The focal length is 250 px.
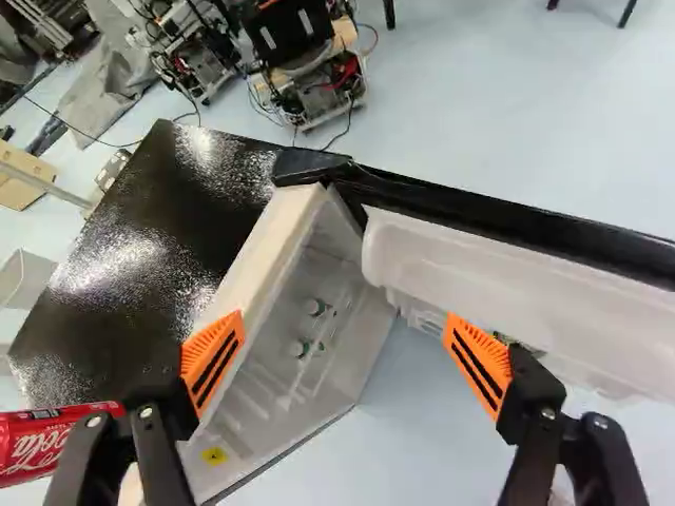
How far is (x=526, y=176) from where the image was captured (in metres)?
0.997

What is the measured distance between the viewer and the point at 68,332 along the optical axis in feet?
1.136

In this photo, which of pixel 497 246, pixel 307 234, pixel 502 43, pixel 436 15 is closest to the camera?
pixel 497 246

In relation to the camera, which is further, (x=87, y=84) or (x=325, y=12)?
(x=87, y=84)

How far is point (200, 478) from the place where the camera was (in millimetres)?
327

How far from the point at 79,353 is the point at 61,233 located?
8.867 feet

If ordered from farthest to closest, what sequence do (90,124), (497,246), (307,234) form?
(90,124) → (307,234) → (497,246)

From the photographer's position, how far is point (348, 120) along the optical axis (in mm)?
1403

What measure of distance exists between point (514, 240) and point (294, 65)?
1240 millimetres

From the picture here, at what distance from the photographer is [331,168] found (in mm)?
262

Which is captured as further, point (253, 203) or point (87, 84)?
point (87, 84)

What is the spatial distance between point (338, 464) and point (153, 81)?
331.9 centimetres

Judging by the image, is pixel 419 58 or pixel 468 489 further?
pixel 419 58

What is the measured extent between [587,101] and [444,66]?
0.679 metres

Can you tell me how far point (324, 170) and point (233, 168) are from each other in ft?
0.494

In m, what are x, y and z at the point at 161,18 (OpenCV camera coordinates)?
(-1.154, -1.525, 1.502)

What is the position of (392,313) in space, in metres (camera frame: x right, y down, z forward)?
(0.174, 0.192, 0.968)

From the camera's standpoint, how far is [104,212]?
409mm

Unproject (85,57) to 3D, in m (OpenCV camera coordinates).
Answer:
(-3.553, -2.803, 3.227)

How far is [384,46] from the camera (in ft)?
4.967

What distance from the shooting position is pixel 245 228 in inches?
11.72

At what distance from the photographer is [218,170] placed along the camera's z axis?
1.135ft

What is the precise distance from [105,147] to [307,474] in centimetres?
306.2
